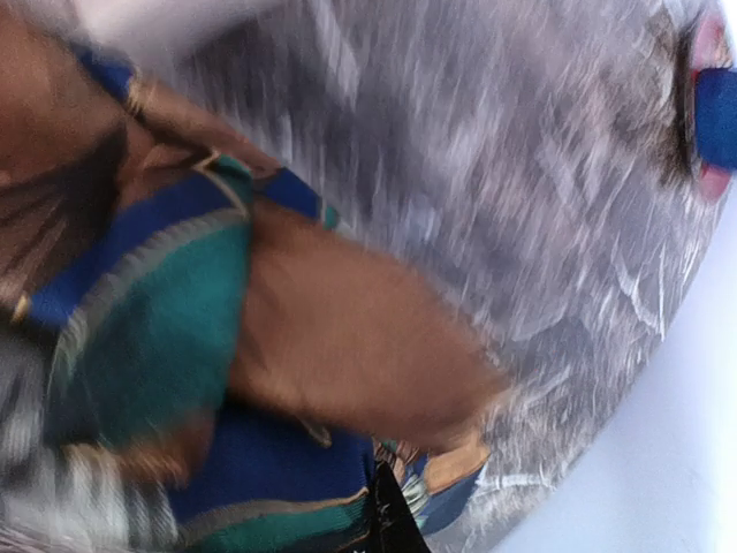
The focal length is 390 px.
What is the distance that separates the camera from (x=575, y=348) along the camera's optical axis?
21.5 cm

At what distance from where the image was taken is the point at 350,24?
0.105 m

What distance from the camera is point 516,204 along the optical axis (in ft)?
0.510

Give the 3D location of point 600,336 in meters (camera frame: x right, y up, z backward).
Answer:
(0.162, -0.040, -0.227)

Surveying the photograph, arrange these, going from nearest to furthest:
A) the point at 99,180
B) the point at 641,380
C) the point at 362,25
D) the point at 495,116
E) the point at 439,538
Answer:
the point at 99,180
the point at 362,25
the point at 495,116
the point at 439,538
the point at 641,380

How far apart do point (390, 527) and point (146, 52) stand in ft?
0.415

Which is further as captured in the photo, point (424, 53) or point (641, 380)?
point (641, 380)

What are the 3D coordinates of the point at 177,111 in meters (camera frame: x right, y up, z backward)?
(-0.047, 0.043, -0.089)

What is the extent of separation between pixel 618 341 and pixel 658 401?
0.125 m

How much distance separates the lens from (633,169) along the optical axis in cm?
18.8

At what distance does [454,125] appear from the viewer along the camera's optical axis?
13.1 cm

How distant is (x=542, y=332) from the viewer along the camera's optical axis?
193mm

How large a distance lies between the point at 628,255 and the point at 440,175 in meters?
0.164

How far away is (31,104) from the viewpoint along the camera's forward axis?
66 millimetres

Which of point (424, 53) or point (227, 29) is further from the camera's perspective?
point (424, 53)

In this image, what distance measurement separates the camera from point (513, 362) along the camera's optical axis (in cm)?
19.0

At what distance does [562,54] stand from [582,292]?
5.01 inches
